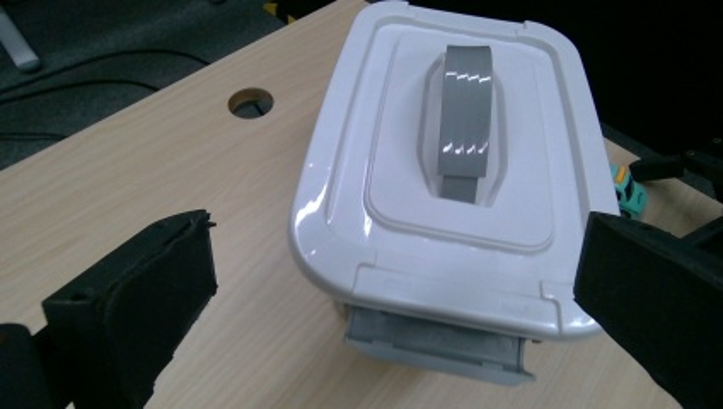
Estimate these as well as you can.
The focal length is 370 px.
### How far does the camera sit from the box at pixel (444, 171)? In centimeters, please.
approx. 19.0 cm

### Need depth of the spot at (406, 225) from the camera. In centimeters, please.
approx. 18.3 cm

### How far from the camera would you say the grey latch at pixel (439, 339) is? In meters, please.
approx. 0.189 m

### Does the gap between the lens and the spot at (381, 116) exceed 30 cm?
no

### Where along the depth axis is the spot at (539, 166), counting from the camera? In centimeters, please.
approx. 21.4 cm

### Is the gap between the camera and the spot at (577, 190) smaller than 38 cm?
yes

